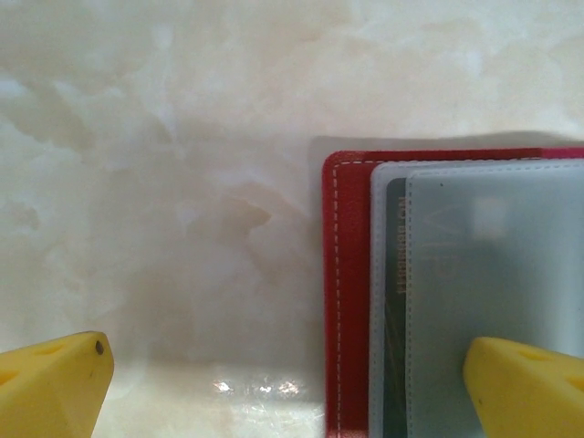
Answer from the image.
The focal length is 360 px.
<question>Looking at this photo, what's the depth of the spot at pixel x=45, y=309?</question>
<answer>109mm.</answer>
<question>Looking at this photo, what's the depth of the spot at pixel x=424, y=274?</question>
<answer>96mm.</answer>
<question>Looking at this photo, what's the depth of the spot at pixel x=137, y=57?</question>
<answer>102mm.</answer>
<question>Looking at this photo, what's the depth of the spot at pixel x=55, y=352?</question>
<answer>78mm.</answer>
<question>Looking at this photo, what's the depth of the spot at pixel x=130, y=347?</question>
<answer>108mm.</answer>
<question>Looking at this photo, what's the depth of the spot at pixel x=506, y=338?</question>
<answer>96mm.</answer>
